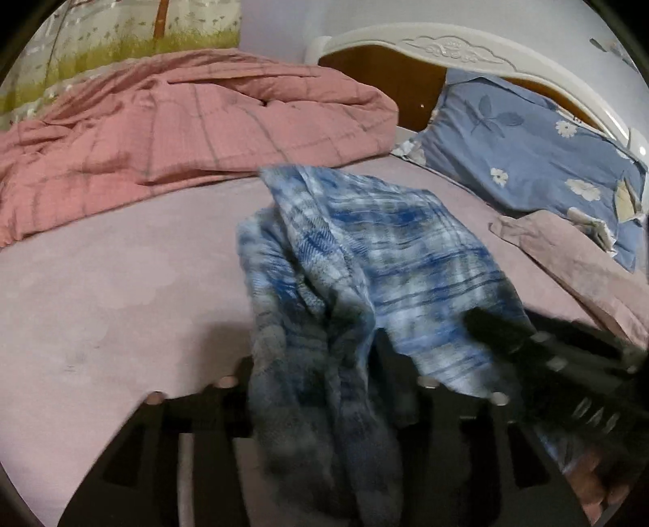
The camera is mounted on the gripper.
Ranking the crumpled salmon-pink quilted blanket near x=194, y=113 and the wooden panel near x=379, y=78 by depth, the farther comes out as the wooden panel.
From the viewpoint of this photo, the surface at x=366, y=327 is 10.2 centimetres away.
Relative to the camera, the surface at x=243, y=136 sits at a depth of 36.4 centimetres.
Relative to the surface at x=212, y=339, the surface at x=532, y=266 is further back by 14.0 centimetres.
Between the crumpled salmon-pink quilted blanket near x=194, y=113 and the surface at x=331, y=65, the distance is 91.0 centimetres.
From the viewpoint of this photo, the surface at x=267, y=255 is 14.7 centimetres away.
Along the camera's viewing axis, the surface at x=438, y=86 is 59.0 centimetres out.
